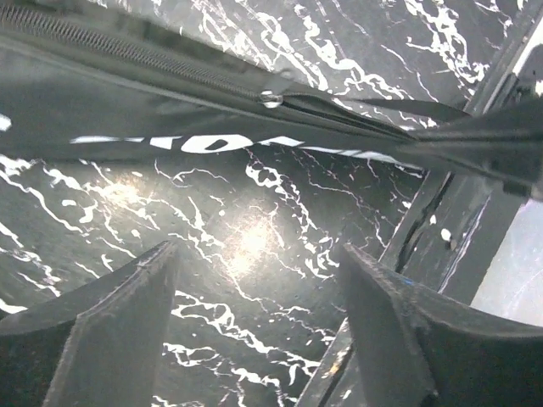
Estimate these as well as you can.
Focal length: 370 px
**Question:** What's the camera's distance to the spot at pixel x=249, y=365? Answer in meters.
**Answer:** approx. 0.402 meters

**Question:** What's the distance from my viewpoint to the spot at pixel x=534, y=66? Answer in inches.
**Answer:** approx. 21.4 inches

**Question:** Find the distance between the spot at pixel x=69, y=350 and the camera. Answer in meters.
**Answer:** approx. 0.063 meters

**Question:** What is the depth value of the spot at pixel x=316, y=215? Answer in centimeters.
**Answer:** approx. 43.1 centimeters

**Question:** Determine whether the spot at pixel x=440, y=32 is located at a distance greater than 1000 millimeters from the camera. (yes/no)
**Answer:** no

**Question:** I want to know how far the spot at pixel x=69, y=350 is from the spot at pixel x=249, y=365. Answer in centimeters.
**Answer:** approx. 37.1 centimeters

